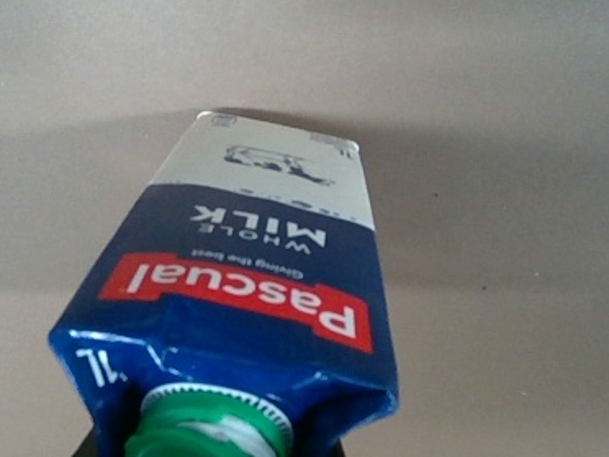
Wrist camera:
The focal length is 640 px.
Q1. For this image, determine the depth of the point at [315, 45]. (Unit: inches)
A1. around 11.3 inches

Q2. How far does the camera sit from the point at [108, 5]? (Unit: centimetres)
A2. around 28.1 centimetres

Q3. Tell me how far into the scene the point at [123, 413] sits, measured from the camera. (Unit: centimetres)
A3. around 12.6 centimetres

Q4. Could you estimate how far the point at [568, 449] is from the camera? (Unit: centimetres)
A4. around 37.4 centimetres

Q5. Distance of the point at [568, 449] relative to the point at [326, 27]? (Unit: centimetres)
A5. around 27.3 centimetres

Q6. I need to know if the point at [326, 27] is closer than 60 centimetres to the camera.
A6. yes

